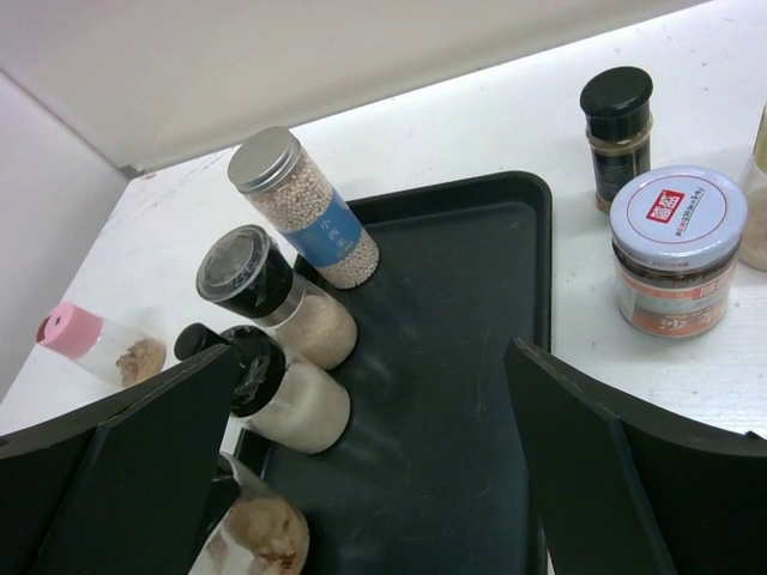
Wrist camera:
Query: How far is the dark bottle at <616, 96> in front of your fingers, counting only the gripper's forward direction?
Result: 193 millimeters
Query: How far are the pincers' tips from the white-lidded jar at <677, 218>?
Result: 186 millimeters
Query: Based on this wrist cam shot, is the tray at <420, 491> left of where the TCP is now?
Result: no
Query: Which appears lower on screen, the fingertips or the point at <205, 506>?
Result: the point at <205, 506>
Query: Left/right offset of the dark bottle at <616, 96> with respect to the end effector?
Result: right: 148 millimeters
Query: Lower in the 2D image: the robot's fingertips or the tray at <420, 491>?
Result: the tray at <420, 491>
